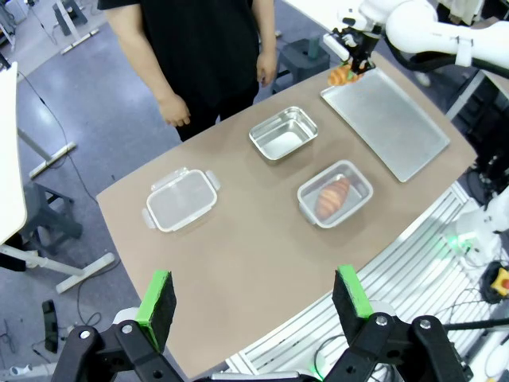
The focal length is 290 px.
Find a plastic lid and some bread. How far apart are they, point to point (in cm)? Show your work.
Plastic lid: at (183, 196), depth ≈ 79.3 cm
Bread: at (332, 195), depth ≈ 76.0 cm
Difference in the image plane ≈ 41.0 cm
Depth difference = 79.3 - 76.0 = 3.3 cm
Straight-line distance = sqrt(difference in the image plane^2 + depth difference^2) = sqrt(41.0^2 + 3.3^2) = 41.1 cm
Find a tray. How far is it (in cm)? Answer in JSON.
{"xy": [374, 105], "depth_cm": 91.9}
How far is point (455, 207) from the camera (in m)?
0.915
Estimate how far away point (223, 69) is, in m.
0.822
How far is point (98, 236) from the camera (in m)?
1.649
